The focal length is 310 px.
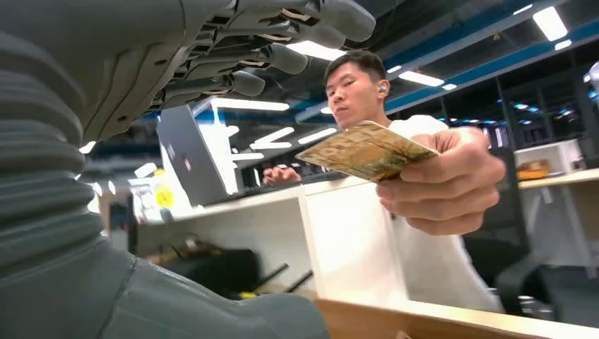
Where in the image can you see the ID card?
(364, 150)

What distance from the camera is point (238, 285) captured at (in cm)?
80.8
